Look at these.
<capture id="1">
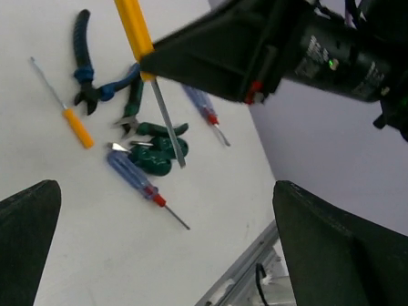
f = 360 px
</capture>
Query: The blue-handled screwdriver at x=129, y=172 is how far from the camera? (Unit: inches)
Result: 17.3 inches
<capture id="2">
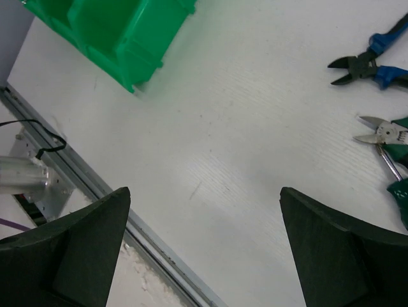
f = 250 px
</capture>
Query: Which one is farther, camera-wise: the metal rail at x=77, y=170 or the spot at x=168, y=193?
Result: the metal rail at x=77, y=170
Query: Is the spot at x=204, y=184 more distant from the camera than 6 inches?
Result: yes
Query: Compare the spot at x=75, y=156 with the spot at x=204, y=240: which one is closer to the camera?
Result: the spot at x=204, y=240
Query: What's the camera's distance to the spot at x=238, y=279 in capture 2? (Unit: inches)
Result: 11.7 inches
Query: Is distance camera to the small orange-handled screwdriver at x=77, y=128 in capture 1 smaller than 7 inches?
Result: no
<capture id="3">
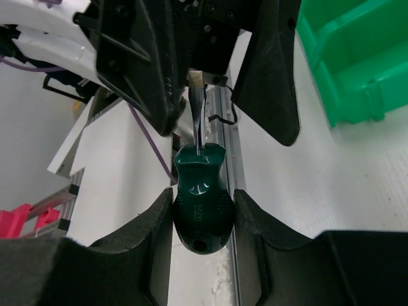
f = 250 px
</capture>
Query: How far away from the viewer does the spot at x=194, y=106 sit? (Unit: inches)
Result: 4.6 inches
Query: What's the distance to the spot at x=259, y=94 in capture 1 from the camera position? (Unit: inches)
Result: 10.7 inches
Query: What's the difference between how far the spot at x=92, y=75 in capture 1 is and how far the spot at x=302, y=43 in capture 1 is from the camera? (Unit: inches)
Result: 6.4 inches
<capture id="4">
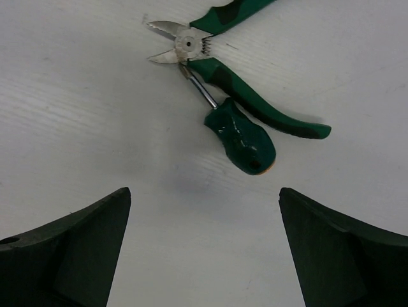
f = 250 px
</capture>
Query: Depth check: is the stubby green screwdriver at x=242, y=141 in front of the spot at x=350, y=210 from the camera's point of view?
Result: yes
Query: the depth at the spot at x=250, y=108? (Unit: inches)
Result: 7.1 inches
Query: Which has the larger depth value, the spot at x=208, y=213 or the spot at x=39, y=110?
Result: the spot at x=208, y=213
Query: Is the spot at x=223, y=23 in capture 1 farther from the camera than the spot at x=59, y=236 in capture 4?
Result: yes
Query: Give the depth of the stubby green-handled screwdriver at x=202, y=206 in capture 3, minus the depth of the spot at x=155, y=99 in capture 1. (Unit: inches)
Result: -16.6 inches
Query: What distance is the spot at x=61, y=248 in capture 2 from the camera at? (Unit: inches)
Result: 3.1 inches
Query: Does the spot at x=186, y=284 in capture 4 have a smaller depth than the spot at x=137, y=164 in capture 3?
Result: yes
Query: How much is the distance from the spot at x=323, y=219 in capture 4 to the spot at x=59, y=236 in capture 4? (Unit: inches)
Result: 3.6 inches
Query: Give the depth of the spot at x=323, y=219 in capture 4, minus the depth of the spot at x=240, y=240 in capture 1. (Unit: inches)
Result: -21.2 inches
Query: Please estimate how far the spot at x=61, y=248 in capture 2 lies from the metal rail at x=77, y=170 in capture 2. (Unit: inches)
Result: 15.5 inches
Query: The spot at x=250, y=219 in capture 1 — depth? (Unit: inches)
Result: 27.0 inches
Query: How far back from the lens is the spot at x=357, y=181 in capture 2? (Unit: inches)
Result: 10.0 inches
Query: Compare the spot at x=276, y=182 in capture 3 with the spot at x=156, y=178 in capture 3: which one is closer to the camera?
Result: the spot at x=276, y=182 in capture 3
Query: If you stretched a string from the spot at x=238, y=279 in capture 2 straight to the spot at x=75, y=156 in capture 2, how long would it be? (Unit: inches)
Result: 13.3 inches
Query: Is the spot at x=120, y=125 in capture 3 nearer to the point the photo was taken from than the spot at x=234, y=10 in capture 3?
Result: no
